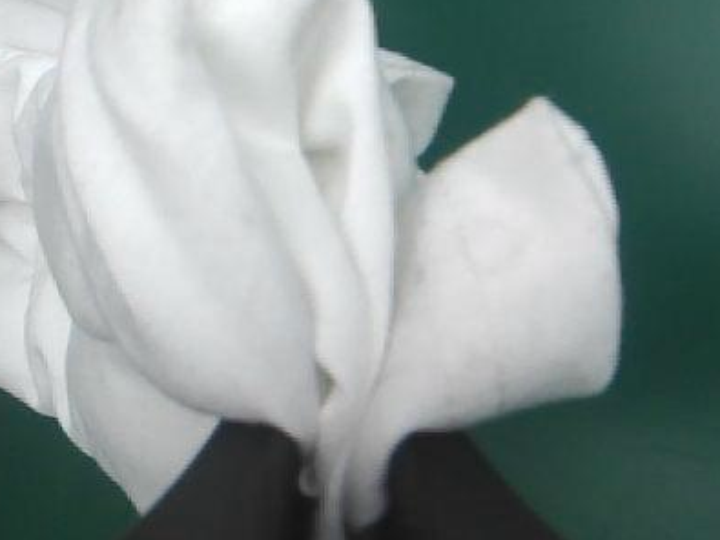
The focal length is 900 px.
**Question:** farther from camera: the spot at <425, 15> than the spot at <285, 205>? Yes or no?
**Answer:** yes

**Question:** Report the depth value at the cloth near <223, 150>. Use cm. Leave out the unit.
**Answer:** 9.7

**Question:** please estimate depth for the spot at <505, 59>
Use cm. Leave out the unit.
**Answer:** 23.0

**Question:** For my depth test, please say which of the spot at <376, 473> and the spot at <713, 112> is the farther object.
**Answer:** spot at <713, 112>

